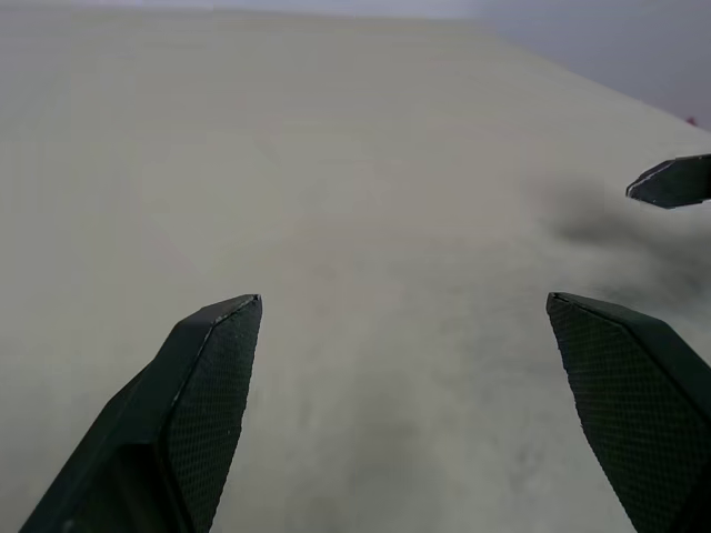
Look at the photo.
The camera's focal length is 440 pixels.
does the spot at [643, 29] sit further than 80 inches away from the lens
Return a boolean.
false
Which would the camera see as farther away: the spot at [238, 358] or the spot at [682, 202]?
the spot at [682, 202]
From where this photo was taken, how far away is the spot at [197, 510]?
2.6 inches
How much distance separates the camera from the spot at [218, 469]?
2.9 inches
